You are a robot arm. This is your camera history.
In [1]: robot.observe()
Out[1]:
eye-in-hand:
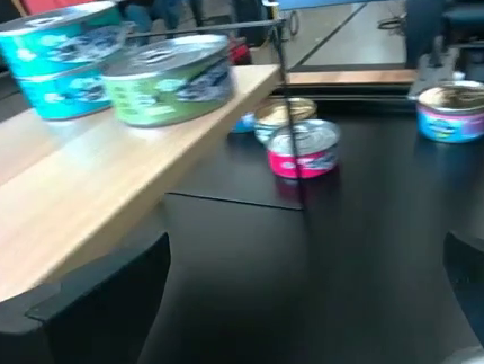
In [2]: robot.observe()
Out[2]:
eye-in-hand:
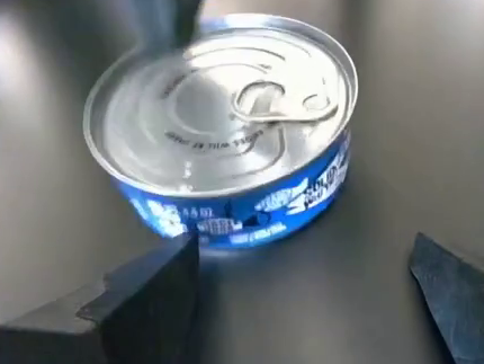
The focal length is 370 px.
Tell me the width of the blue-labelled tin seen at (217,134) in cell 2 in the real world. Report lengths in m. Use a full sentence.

Edge to edge, the blue-labelled tin seen at (217,134) in cell 2 spans 0.074 m.

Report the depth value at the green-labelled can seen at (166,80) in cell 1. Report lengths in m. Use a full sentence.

From the lens, the green-labelled can seen at (166,80) in cell 1 is about 0.212 m away.

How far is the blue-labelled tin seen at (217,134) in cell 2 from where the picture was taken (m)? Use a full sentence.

By my estimate, the blue-labelled tin seen at (217,134) in cell 2 is 0.100 m from the camera.

